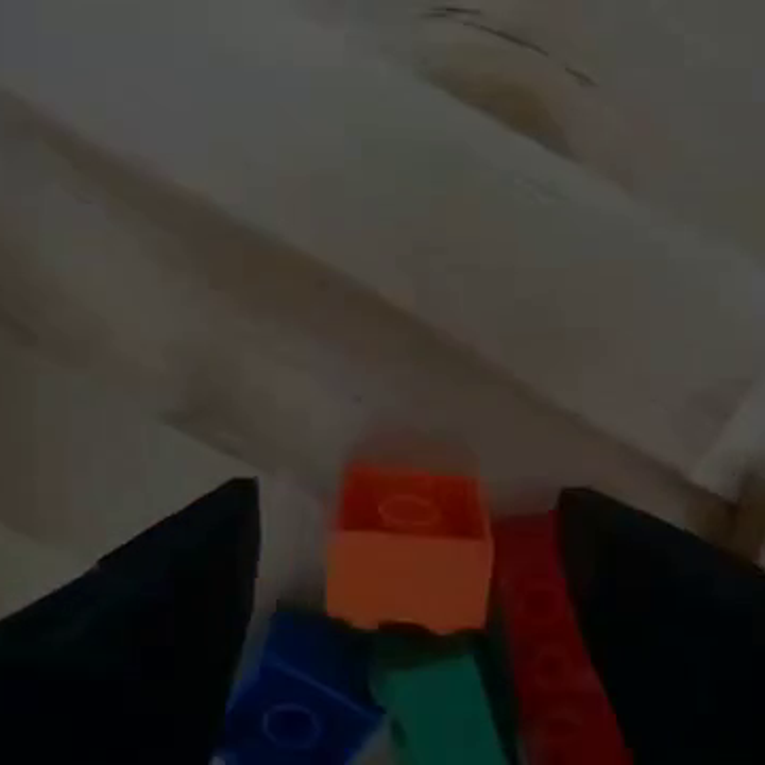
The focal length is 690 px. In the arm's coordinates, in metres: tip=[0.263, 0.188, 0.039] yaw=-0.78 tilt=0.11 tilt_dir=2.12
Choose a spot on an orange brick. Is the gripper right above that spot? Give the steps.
Orange brick: pixel (409, 562)
Spot straight below the gripper: (421, 396)
Error right in the image ≈ -0.001 m
Error up in the image ≈ -0.022 m
Image right, in the arm's axes = (cos(yaw), sin(yaw)) = (cos(-0.78), sin(-0.78)) = (0.711, -0.703)
Image up, in the arm's axes = (-sin(yaw), cos(yaw)) = (0.703, 0.711)
Move = error right × image right + error up × image up = -0.001 × (0.711, -0.703) + (-0.022) × (0.703, 0.711) = (-0.016, -0.015) m
Goal = tip + move = (0.263, 0.188) + (-0.016, -0.015) = (0.247, 0.173) m
Length of the move = √((-0.016)² + (-0.015)²) = 0.022 m
Lined up (within 0.02 m)? 0.022 ≥ 0.02, so no
